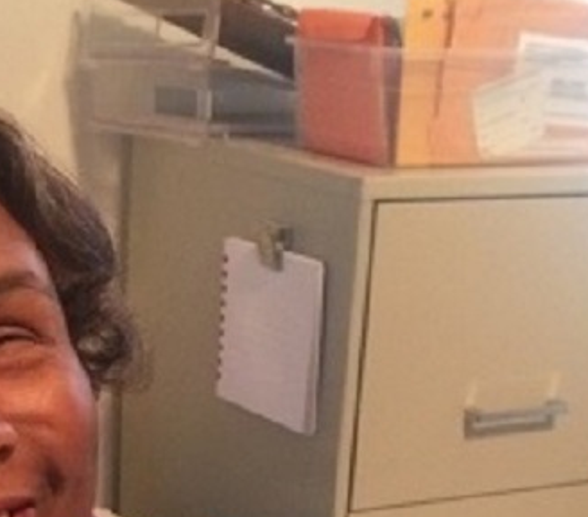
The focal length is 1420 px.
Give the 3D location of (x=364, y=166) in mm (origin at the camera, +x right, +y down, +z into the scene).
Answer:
(66, -86, 1339)

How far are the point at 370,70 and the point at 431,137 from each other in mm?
85

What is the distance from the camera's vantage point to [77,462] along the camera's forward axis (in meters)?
0.86

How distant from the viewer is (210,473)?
1.52 metres

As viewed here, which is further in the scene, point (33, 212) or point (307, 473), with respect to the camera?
point (307, 473)

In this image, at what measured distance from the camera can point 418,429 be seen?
4.42 ft

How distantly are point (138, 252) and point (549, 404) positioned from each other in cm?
51

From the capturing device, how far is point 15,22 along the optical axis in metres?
1.56

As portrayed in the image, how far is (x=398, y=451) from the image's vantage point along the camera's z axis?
1.34 meters

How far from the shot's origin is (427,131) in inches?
53.0

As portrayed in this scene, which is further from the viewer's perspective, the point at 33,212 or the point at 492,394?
the point at 492,394

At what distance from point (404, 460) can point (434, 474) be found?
4cm

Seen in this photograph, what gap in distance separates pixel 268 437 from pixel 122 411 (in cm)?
32

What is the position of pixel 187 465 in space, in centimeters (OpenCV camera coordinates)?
(-12, 23, 156)

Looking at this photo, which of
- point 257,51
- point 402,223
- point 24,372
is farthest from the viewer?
point 257,51

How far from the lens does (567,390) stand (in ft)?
4.68

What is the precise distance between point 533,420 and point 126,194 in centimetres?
55

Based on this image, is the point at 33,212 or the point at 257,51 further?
the point at 257,51

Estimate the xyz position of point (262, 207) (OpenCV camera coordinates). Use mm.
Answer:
(-31, -50, 1403)

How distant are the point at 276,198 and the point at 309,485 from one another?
278 millimetres

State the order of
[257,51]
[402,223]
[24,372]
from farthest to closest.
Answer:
[257,51] → [402,223] → [24,372]

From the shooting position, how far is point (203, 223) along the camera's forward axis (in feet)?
4.93

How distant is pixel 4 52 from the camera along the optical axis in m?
1.56
